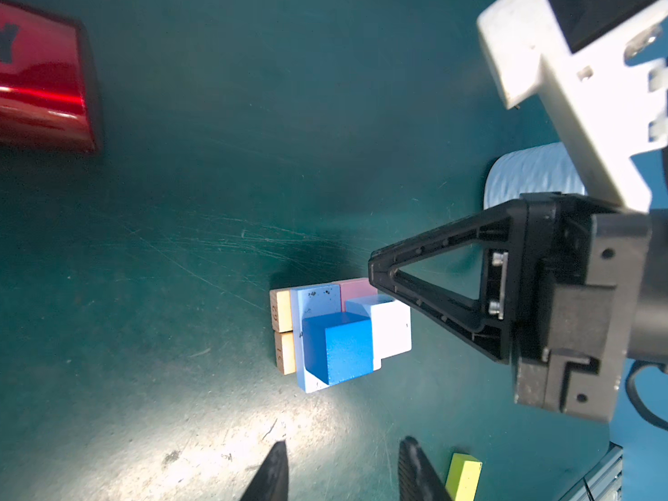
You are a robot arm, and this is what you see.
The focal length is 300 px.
The camera sees the spot at (190, 308) at a depth of 0.175 meters.
The depth of the spot at (26, 279) is 0.142 meters.
The distance between the lens and the spot at (47, 243) is 0.147 meters.
The photo places the spot at (115, 291) at a depth of 0.158 meters.
